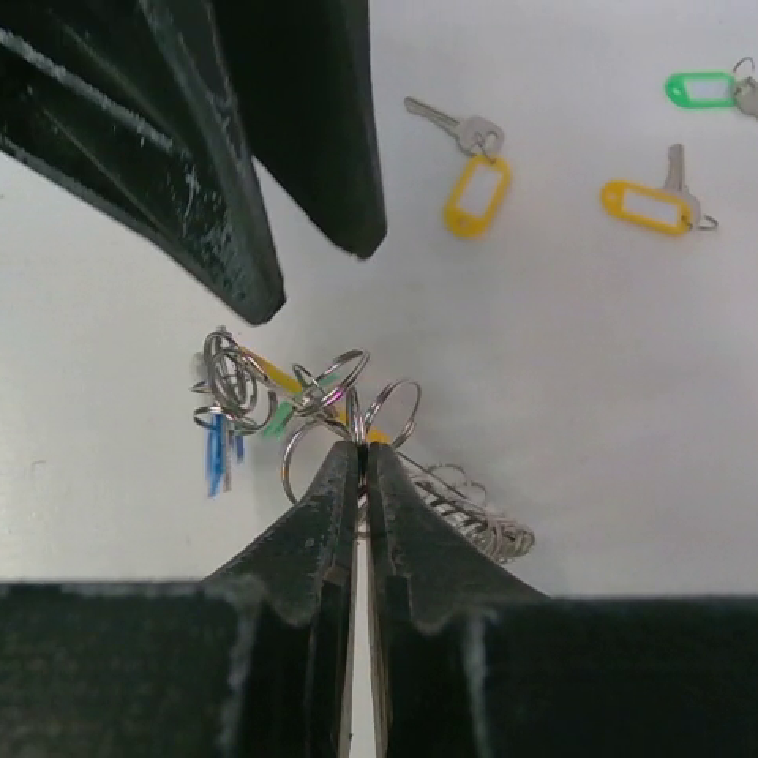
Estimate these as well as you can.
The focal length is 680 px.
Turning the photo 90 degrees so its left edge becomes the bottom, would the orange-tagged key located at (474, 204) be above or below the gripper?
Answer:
above
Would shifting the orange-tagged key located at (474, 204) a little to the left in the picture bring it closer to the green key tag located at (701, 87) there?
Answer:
no
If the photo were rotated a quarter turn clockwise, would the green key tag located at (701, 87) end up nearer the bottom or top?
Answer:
bottom
